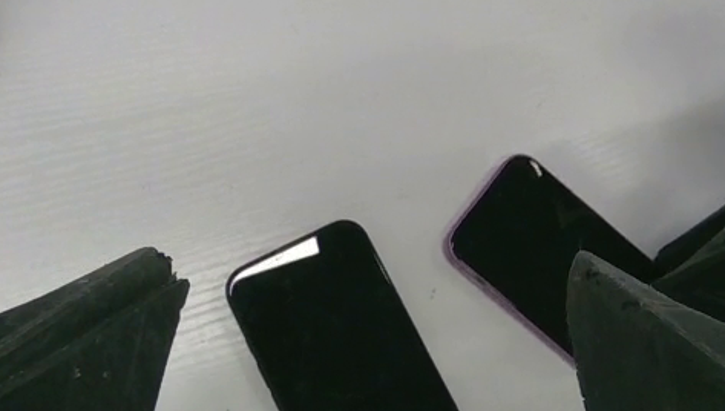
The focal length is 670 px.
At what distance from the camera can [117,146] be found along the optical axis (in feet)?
1.039

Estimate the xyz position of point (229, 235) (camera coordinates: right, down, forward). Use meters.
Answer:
(-0.062, 0.014, 0.315)

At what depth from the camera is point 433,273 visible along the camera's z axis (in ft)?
1.077

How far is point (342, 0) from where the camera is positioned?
0.358m

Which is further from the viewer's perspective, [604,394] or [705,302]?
[705,302]

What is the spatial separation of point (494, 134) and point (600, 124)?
0.065m

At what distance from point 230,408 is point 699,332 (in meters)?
0.240

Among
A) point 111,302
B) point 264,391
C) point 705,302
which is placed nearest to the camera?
point 111,302

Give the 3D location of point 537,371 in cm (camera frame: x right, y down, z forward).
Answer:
(8.6, 8.2, 32.5)

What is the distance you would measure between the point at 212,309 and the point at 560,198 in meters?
0.182

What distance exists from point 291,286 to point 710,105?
0.886ft

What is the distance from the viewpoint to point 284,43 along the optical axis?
345 millimetres

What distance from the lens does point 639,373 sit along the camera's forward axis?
10.1 centimetres

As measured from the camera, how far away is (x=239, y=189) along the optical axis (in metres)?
0.322

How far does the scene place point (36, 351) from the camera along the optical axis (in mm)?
94

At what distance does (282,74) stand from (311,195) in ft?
0.215

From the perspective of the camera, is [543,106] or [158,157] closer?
[158,157]

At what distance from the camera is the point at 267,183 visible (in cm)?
32.5

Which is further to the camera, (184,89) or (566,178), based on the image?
(566,178)

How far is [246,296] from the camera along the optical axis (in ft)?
0.987

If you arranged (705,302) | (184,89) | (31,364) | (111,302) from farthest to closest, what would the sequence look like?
(184,89), (705,302), (111,302), (31,364)

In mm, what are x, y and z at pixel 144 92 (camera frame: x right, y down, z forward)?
(-106, -55, 325)

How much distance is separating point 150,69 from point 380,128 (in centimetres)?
11.7
